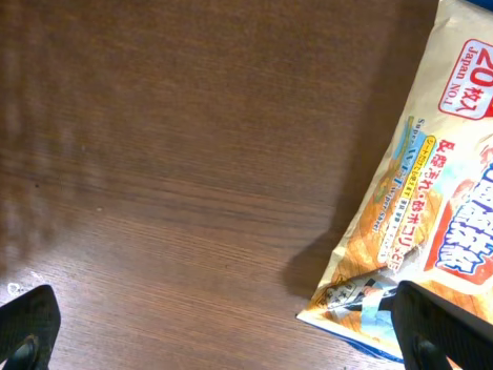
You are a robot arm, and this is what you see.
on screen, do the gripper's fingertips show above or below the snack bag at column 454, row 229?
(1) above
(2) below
2
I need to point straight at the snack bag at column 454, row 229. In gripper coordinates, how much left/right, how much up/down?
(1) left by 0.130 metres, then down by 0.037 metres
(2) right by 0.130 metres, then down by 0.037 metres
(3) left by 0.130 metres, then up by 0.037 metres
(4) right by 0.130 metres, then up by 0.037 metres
2
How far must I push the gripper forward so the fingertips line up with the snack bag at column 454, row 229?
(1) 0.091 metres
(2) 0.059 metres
1
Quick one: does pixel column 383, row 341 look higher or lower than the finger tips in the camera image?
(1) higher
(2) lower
2
